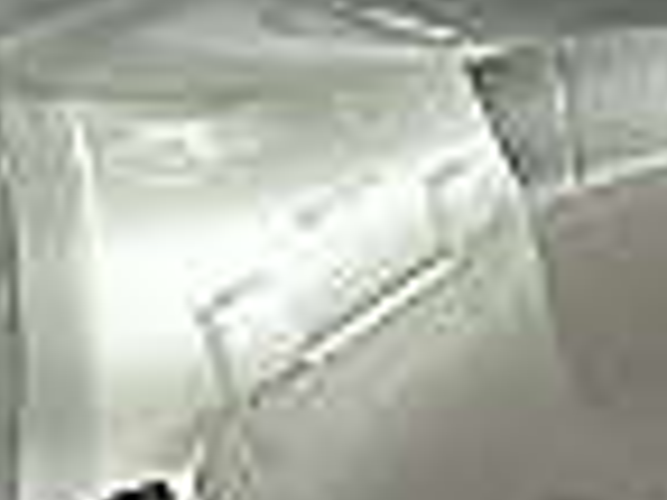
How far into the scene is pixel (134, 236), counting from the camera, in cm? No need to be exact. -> approx. 27 cm
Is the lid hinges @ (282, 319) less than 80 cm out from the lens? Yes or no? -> yes
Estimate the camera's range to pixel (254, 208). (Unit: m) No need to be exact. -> approx. 0.31 m
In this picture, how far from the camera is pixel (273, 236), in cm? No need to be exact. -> approx. 32 cm
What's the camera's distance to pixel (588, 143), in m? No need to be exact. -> approx. 0.54 m
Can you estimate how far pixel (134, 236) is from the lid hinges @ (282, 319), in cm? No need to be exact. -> approx. 7 cm
